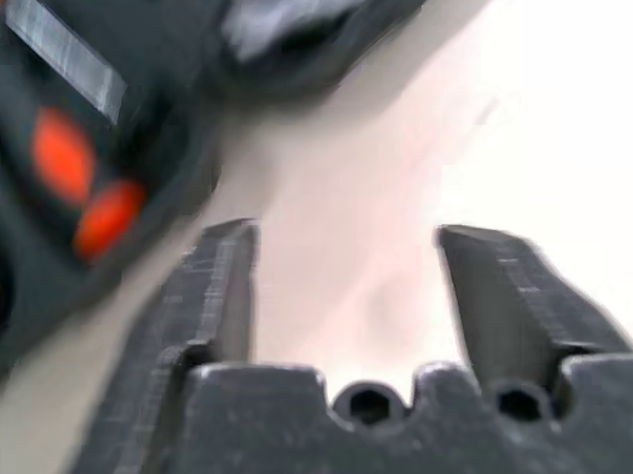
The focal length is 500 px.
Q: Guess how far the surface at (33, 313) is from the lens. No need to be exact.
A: The distance between the lens and the surface at (33, 313) is 15 centimetres.
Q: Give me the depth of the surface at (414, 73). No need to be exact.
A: Relative to the camera, the surface at (414, 73) sits at a depth of 18 centimetres.
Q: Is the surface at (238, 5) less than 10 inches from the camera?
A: Yes
